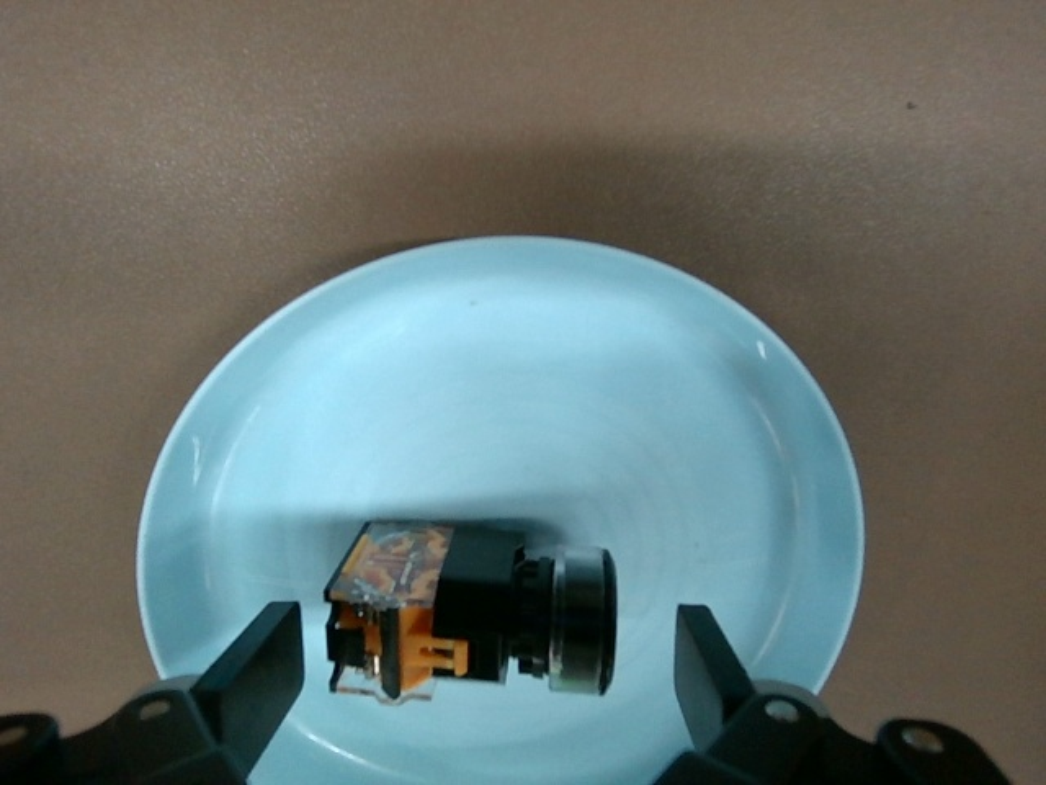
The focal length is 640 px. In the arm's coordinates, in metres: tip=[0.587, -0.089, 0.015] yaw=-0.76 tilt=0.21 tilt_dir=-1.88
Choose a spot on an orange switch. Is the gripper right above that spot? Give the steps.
Orange switch: pixel (466, 609)
Spot straight below the gripper: (488, 639)
Offset right in the picture ≈ -0.005 m
Offset up in the picture ≈ 0.019 m
Picture right, in the arm's axes = (cos(yaw), sin(yaw)) = (cos(-0.76), sin(-0.76)) = (0.725, -0.689)
Picture up, in the arm's axes = (-sin(yaw), cos(yaw)) = (0.689, 0.725)
Move = offset right · picture right + offset up · picture up = -0.005 · (0.725, -0.689) + 0.019 · (0.689, 0.725) = (0.009, 0.017) m
Goal = tip + move = (0.587, -0.089) + (0.009, 0.017) = (0.596, -0.072) m
Distance to move = √(0.009² + 0.017²) = 0.019 m
Lined up (within 0.02 m)? 0.019 < 0.02, so yes
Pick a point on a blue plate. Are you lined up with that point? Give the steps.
Blue plate: pixel (491, 376)
Spot straight below the gripper: (488, 639)
Offset right in the picture ≈ 0.004 m
Offset up in the picture ≈ 0.066 m
Picture right, in the arm's axes = (cos(yaw), sin(yaw)) = (cos(-0.76), sin(-0.76)) = (0.725, -0.689)
Picture up, in the arm's axes = (-sin(yaw), cos(yaw)) = (0.689, 0.725)
Move = offset right · picture right + offset up · picture up = 0.004 · (0.725, -0.689) + 0.066 · (0.689, 0.725) = (0.048, 0.045) m
Goal = tip + move = (0.587, -0.089) + (0.048, 0.045) = (0.635, -0.044) m
Distance to move = √(0.048² + 0.045²) = 0.066 m
Lined up (within 0.02 m)? 0.066 ≥ 0.02, so no
